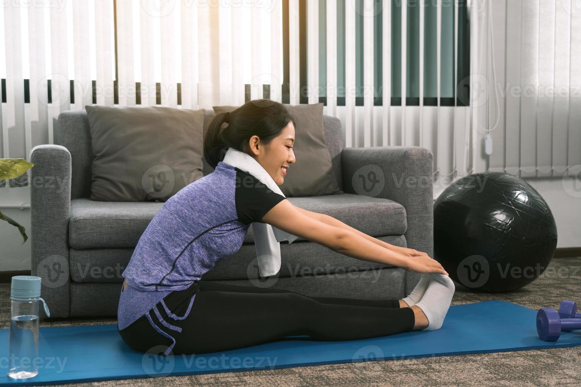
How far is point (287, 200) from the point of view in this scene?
164 cm

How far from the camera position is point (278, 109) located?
1.71m

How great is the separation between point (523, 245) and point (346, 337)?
1.08 m

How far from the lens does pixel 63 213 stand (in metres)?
2.03

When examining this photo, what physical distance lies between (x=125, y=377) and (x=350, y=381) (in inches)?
22.7

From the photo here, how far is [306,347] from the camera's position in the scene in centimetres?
176

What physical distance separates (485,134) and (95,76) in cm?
226

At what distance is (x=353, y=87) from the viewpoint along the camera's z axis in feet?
10.7

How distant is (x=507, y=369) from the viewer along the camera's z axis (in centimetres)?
158

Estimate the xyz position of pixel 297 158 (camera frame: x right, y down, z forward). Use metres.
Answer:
(0.03, -0.16, 2.73)

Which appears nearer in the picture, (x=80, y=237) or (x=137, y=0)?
(x=80, y=237)

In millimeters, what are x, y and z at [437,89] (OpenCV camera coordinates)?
(861, -608, 3412)

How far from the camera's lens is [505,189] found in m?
2.54

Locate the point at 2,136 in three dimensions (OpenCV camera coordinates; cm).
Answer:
(-140, -28, 283)

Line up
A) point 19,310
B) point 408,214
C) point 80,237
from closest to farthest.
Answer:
point 19,310 < point 80,237 < point 408,214

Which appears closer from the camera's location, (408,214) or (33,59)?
(408,214)

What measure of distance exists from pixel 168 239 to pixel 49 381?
18.1 inches

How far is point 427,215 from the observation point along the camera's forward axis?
238cm

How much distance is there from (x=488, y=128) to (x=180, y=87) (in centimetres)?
185

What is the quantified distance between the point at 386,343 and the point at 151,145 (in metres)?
1.37

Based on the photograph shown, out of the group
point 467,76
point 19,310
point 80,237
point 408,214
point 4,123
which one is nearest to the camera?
point 19,310

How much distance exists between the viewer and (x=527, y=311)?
2.21 m

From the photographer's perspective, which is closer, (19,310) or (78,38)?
(19,310)
